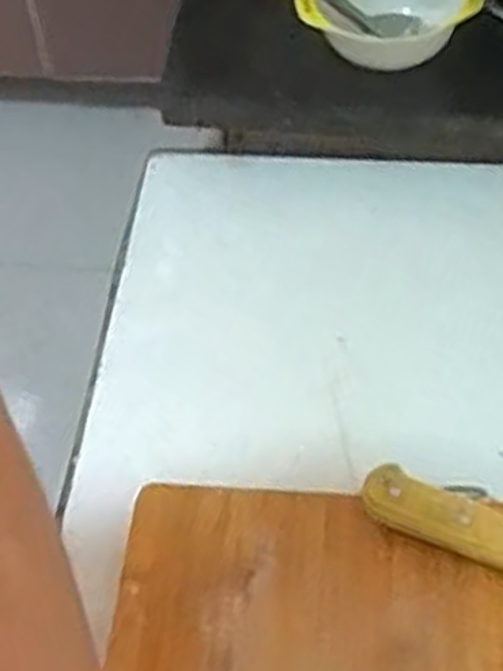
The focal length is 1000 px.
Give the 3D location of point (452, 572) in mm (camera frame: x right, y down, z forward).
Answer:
(108, 126, 539)

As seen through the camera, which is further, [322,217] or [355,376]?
[322,217]

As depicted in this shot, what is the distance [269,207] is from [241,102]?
0.283 feet

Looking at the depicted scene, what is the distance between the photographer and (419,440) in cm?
63.9

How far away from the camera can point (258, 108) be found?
767mm

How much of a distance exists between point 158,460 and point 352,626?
0.177m

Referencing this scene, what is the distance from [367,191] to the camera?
30.49 inches

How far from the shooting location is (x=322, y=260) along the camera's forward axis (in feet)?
2.394

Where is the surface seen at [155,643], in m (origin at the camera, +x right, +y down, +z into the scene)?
(-0.050, 0.160, 0.535)

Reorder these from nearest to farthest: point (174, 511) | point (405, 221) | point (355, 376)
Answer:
1. point (174, 511)
2. point (355, 376)
3. point (405, 221)

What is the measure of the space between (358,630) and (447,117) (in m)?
0.386

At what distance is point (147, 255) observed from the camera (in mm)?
726

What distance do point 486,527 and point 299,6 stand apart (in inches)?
16.34

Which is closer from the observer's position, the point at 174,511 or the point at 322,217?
the point at 174,511

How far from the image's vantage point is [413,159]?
0.765 metres

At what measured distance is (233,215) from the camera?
763mm

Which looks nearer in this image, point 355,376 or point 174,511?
point 174,511

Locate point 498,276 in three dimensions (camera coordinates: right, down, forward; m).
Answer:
(0.176, -0.042, 0.704)

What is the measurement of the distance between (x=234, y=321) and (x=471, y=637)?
0.272m

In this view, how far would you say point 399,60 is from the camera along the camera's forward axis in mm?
722

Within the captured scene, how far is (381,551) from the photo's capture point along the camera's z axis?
1.793 feet

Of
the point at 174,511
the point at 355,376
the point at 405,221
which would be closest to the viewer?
the point at 174,511

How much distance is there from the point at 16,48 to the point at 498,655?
5.037 feet
